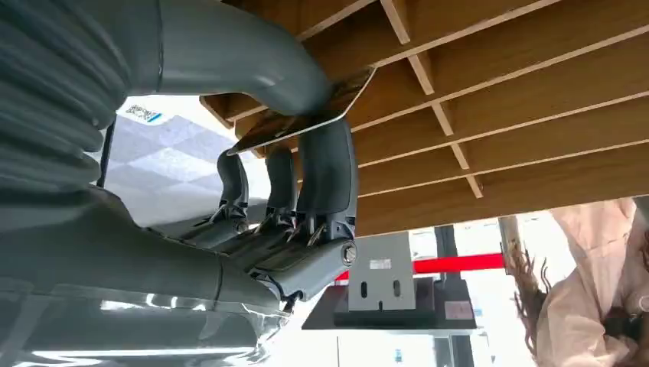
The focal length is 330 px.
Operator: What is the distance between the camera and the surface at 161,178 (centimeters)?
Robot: 267.7 centimeters
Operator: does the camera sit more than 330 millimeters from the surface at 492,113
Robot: Nope
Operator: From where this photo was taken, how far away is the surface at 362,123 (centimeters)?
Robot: 15.7 centimeters
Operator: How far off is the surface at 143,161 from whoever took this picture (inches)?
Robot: 92.6 inches
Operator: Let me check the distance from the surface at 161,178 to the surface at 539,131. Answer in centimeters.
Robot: 290.0 centimeters
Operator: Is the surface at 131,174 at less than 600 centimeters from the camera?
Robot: Yep
